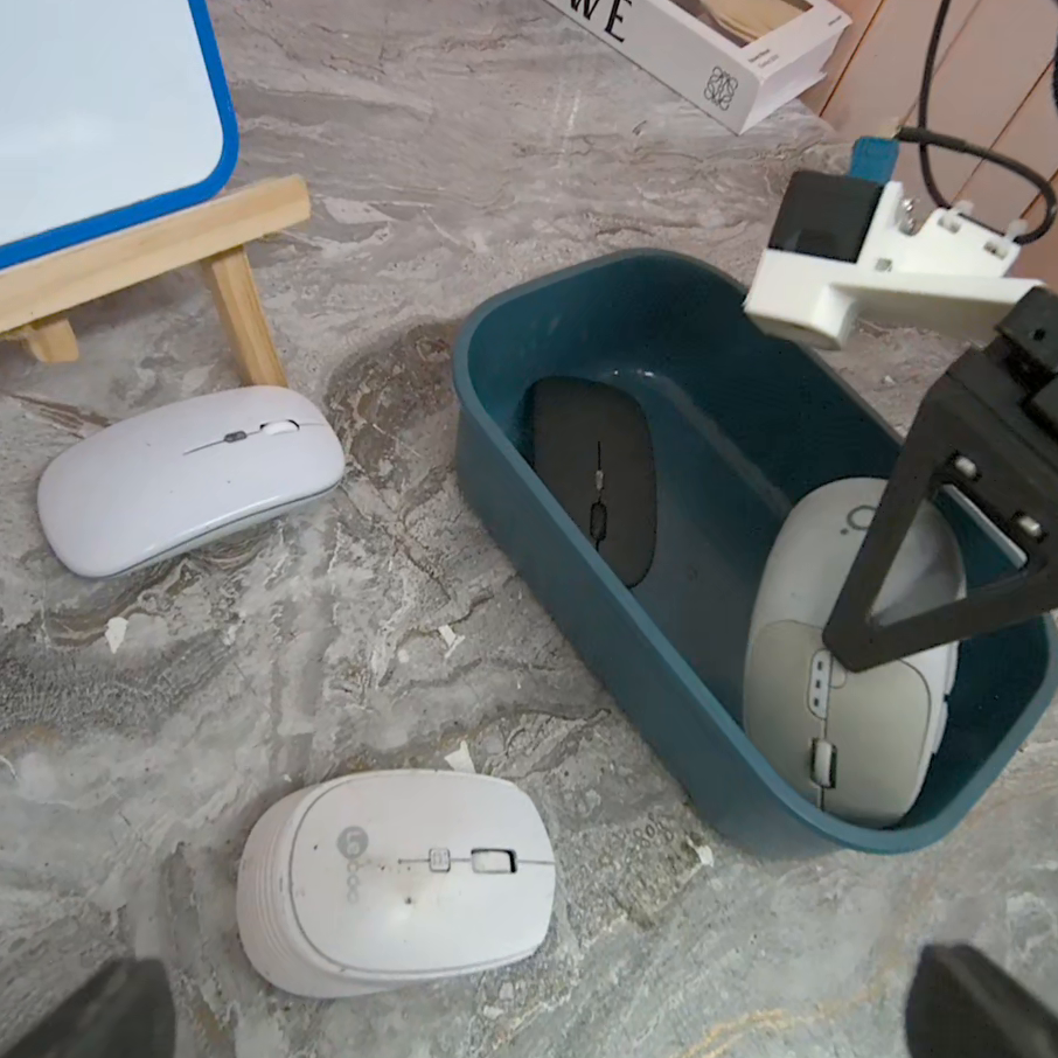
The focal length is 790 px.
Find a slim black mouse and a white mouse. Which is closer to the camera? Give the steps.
Slim black mouse: pixel (587, 422), depth ≈ 35.3 cm
White mouse: pixel (222, 461), depth ≈ 29.1 cm
Depths: 29.1 < 35.3
Answer: white mouse
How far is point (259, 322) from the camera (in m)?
0.317
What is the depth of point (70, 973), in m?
0.223
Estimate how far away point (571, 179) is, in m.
0.487
